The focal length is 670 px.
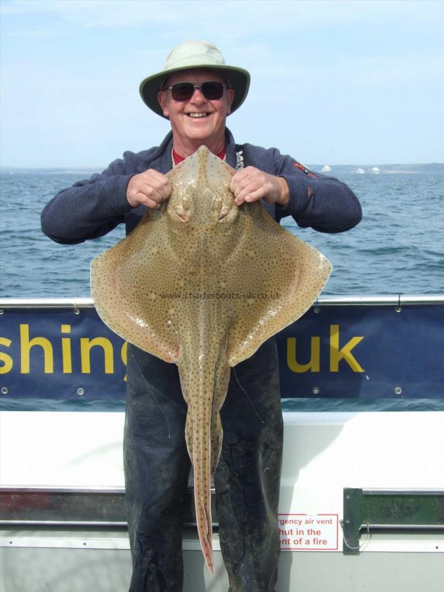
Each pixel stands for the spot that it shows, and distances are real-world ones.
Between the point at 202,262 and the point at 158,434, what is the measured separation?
2.84 ft

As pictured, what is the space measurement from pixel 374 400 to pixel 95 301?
6.09 m

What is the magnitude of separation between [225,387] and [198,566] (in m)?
1.21

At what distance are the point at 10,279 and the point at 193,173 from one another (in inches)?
493

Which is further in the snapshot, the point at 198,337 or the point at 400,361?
the point at 400,361

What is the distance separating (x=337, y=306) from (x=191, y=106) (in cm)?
149

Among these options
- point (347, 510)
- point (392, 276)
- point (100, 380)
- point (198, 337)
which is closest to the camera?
point (198, 337)

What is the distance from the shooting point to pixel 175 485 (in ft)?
10.0

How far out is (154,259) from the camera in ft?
8.91

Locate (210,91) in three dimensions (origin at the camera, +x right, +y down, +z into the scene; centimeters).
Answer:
(-5, -90, 292)

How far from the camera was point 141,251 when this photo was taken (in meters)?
2.75

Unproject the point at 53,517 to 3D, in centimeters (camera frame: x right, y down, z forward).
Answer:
(-86, 112, 339)

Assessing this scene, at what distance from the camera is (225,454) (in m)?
3.06

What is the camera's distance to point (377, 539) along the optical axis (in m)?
3.32

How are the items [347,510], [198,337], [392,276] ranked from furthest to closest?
[392,276]
[347,510]
[198,337]

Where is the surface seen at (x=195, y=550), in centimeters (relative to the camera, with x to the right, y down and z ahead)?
(-13, 126, 332)

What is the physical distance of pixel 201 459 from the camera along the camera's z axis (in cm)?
251

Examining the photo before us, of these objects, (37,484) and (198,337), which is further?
(37,484)

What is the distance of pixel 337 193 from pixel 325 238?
16.4 m

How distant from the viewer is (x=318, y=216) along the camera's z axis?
9.47 ft

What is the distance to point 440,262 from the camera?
1488 centimetres

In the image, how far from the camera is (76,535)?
3.37m
